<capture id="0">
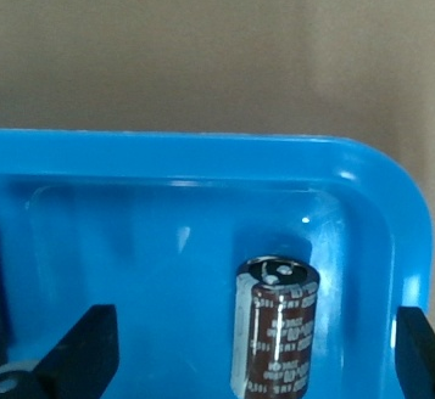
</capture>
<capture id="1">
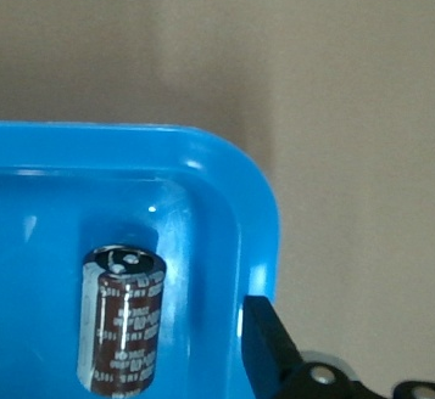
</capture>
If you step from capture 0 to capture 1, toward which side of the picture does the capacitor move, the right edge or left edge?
Left edge

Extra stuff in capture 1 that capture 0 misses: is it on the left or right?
Right

